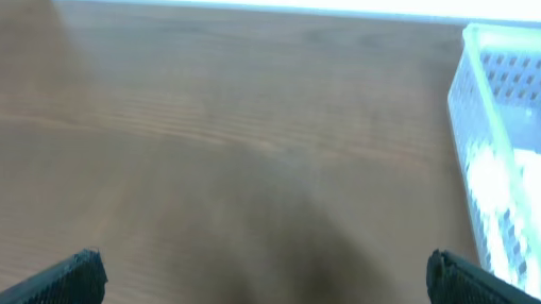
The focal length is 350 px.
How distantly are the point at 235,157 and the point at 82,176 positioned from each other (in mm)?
157

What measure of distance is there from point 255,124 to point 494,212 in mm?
243

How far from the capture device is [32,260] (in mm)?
284

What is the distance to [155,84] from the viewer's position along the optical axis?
45.3cm

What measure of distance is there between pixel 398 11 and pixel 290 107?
30.3cm

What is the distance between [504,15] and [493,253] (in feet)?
1.52

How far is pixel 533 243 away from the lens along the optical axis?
210mm

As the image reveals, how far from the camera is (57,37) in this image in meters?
0.54

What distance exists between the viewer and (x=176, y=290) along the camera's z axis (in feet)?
0.88

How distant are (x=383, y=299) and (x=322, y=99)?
0.24 meters

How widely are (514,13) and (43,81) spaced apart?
715 millimetres

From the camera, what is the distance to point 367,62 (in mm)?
486

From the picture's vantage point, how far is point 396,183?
34.1 cm

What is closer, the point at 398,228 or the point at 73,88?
the point at 398,228

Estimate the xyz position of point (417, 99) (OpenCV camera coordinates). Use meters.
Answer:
(0.182, -0.065, 0.430)

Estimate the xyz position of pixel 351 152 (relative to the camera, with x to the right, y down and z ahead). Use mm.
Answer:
(85, 0, 369)

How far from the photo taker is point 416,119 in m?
0.40

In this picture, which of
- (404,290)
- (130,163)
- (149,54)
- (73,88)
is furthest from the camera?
(149,54)

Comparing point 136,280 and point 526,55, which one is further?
point 526,55

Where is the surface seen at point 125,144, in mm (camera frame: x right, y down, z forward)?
(-160, -9, 377)

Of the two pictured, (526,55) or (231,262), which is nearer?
(231,262)

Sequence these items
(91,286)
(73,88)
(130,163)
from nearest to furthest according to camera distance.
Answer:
(91,286)
(130,163)
(73,88)

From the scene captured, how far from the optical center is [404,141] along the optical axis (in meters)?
0.38
